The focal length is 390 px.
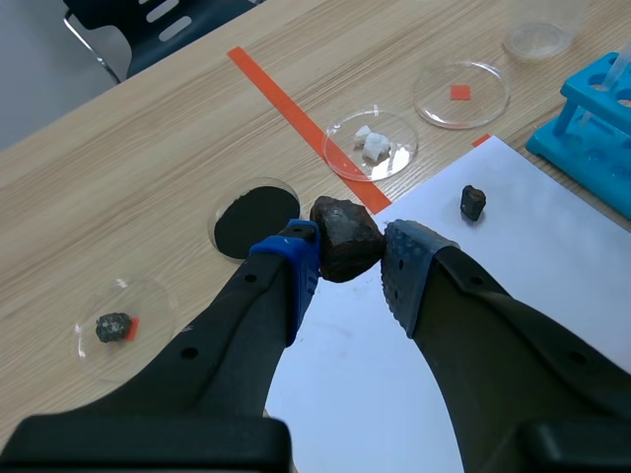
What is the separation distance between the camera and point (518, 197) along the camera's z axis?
0.323 meters

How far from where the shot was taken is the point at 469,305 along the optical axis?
0.304 feet

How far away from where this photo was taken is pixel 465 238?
0.315m

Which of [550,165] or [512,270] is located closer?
[512,270]

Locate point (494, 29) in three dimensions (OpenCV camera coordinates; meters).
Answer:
(0.196, -0.240, 0.428)

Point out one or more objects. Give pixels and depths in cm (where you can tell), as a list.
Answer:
- small grey stone (114,326): 31.7 cm
- dark brown mineral (345,238)

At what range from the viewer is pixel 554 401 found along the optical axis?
6.7cm

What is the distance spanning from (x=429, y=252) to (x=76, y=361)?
0.339 metres

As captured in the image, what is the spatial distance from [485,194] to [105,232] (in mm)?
367

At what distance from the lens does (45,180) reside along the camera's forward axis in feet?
1.485

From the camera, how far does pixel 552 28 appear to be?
0.374 metres

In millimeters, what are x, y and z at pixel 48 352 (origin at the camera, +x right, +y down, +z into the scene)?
(-238, 96, 338)

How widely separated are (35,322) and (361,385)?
0.307 m

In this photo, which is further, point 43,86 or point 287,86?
point 43,86

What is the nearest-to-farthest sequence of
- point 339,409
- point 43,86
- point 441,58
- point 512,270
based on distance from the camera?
point 339,409 → point 512,270 → point 441,58 → point 43,86

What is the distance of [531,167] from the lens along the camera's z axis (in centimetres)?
33.5

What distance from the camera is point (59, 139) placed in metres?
0.485

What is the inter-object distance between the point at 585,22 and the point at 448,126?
0.658 feet
